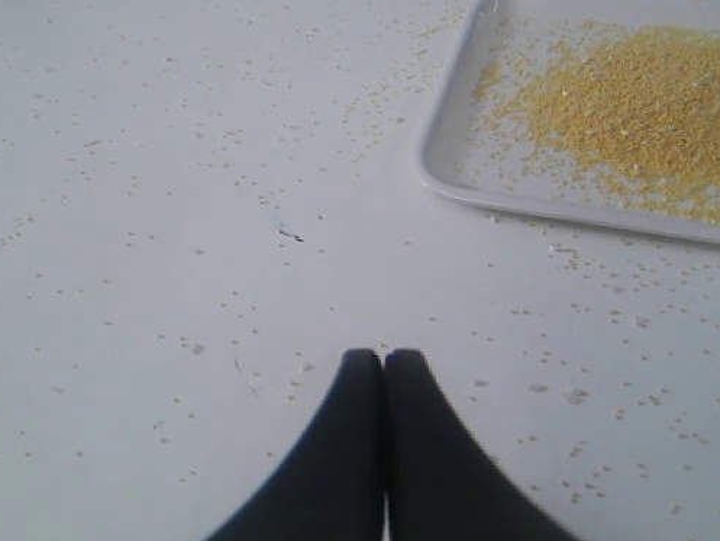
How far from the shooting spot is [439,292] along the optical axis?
0.301 metres

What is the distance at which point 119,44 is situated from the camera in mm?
459

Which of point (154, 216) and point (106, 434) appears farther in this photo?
point (154, 216)

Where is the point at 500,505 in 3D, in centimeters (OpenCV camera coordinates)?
(1.4, 2.4, 7.5)

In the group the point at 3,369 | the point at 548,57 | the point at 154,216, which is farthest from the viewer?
the point at 548,57

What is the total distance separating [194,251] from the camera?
328 mm

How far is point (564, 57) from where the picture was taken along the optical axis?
39.9 cm

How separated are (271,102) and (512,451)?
240mm

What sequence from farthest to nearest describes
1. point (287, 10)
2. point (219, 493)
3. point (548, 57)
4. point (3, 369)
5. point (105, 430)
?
point (287, 10)
point (548, 57)
point (3, 369)
point (105, 430)
point (219, 493)

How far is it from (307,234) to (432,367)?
0.091 metres

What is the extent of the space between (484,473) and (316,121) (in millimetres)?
323

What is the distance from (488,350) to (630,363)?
0.052 m

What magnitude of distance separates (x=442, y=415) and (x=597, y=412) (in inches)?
7.23

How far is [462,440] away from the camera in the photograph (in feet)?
0.294

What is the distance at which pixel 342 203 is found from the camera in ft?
1.117

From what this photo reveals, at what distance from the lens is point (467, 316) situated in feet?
0.956

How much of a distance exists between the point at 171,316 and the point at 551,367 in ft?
0.512

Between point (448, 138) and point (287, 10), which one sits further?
point (287, 10)

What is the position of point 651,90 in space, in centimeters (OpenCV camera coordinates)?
(15.3, -9.4, 36.8)

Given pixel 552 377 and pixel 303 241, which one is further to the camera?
pixel 303 241

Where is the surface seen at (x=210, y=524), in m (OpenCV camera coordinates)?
(-0.049, 0.083, 0.247)

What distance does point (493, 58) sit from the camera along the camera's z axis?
1.333ft

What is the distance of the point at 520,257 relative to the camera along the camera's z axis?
0.310m
